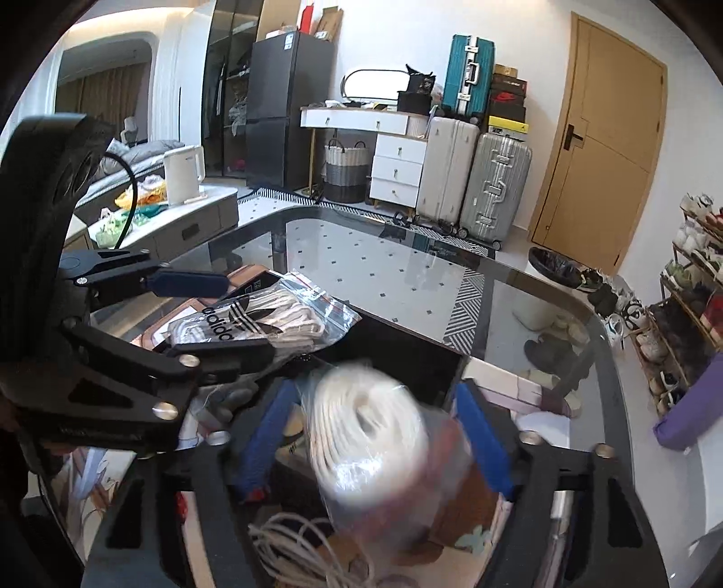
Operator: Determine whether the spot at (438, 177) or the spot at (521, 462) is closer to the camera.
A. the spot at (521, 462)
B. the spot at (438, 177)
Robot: A
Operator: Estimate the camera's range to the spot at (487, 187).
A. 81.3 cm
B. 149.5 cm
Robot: B
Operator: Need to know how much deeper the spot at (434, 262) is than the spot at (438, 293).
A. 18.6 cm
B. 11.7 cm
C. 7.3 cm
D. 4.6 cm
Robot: C
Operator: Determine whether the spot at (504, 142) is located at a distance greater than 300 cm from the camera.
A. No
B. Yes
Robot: A
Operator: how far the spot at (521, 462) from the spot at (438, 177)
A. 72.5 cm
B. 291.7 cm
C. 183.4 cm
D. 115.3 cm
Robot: C
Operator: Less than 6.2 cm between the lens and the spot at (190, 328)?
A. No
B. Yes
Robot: A
